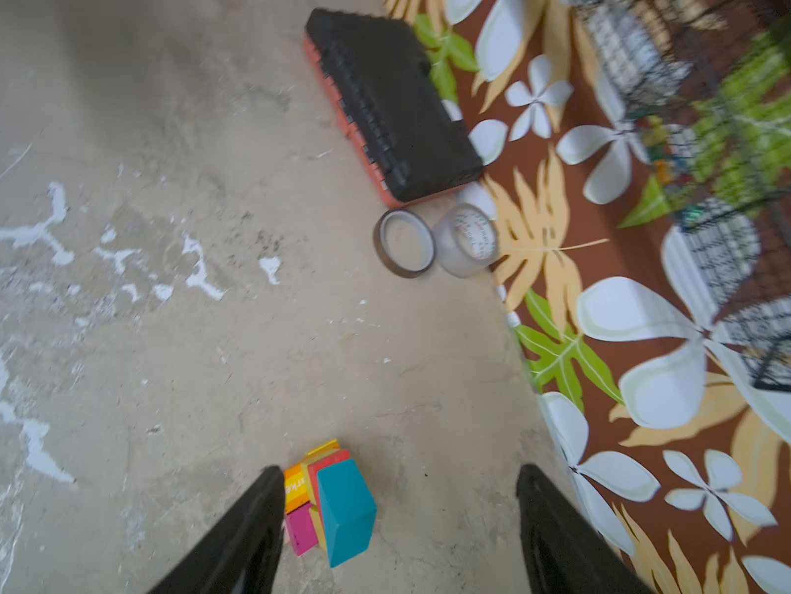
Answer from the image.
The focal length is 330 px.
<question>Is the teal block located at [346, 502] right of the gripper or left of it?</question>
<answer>Left.</answer>
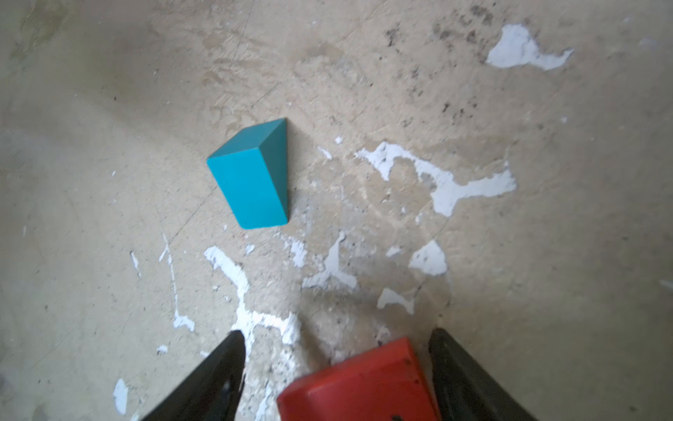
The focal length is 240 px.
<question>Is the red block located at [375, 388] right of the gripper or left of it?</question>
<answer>Right.</answer>
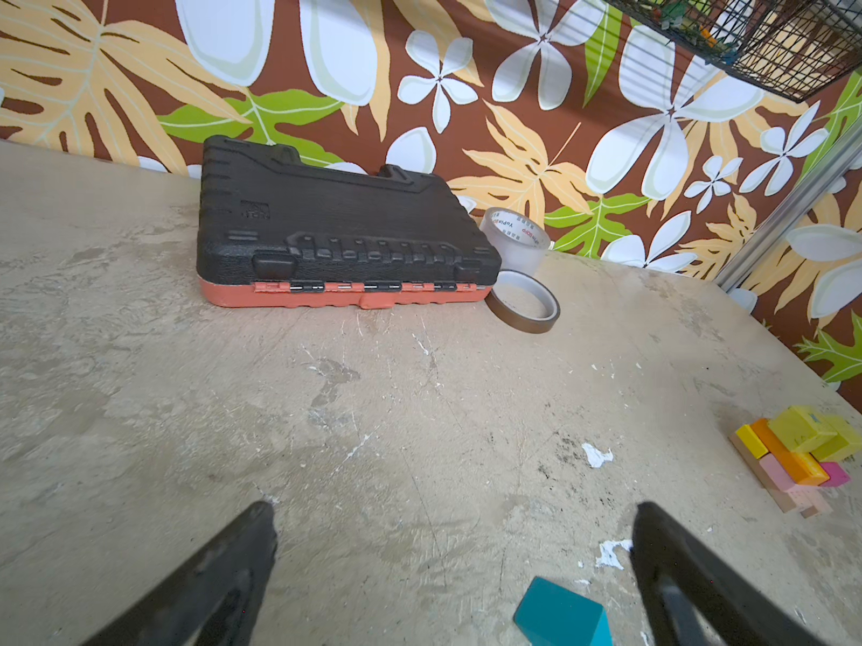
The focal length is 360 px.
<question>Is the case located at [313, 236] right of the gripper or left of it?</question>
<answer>Left.</answer>
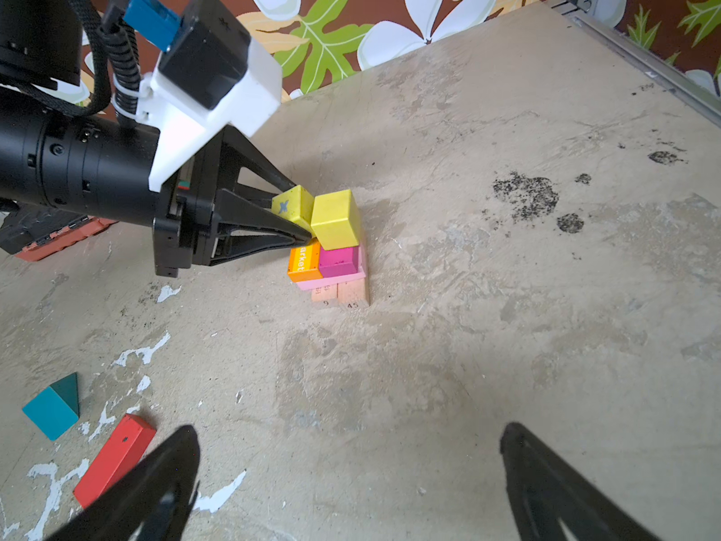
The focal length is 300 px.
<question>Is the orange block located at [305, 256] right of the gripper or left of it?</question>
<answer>Left.</answer>
